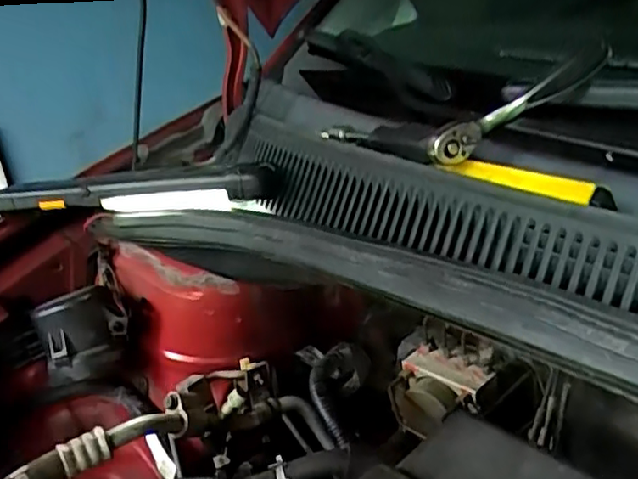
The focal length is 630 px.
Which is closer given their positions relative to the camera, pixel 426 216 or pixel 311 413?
pixel 426 216

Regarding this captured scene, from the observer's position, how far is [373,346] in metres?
0.760

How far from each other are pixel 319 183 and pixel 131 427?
242 millimetres

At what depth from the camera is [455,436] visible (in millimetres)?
372

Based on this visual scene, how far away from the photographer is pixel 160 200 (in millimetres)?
532

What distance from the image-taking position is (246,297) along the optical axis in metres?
0.586

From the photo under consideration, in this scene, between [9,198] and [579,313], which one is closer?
[579,313]

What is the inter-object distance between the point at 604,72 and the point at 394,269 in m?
0.198

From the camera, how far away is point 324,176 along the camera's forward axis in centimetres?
50.5

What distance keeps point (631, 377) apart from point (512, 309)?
7.1cm

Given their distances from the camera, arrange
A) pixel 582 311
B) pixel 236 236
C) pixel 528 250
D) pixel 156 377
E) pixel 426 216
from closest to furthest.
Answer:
pixel 582 311, pixel 528 250, pixel 426 216, pixel 236 236, pixel 156 377

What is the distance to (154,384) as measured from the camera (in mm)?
663

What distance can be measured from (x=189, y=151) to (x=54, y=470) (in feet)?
1.130

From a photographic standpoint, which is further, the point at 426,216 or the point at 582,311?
the point at 426,216

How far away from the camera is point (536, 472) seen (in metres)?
0.337

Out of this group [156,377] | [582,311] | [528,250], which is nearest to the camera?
[582,311]

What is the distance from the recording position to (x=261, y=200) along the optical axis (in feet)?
1.743

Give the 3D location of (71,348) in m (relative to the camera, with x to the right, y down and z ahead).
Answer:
(-0.236, 0.104, 0.599)

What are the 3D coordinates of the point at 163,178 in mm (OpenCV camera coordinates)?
(-127, -50, 513)

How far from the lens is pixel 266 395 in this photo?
1.988 feet

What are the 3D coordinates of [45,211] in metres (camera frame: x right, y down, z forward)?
(-0.252, -0.026, 0.577)

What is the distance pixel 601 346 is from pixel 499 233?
0.323 ft

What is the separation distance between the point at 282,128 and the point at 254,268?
0.433ft
